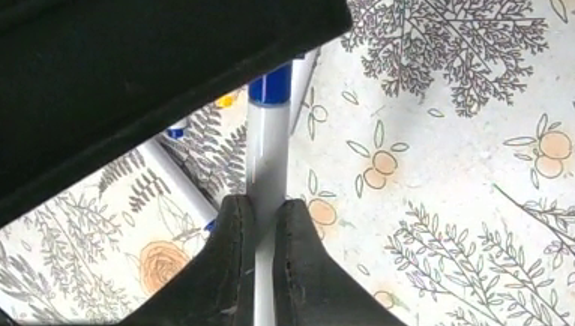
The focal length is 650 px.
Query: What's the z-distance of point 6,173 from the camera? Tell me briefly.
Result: That's 9.3 centimetres.
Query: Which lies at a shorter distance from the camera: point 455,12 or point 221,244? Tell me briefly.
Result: Should be point 221,244.
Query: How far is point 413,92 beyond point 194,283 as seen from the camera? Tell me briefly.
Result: I'd say 13.9 centimetres.
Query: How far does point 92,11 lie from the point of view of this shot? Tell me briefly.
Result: Approximately 9.3 centimetres.
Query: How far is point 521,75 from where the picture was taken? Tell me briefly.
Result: Approximately 21.3 centimetres.
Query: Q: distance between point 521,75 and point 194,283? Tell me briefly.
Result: It's about 15.7 centimetres.
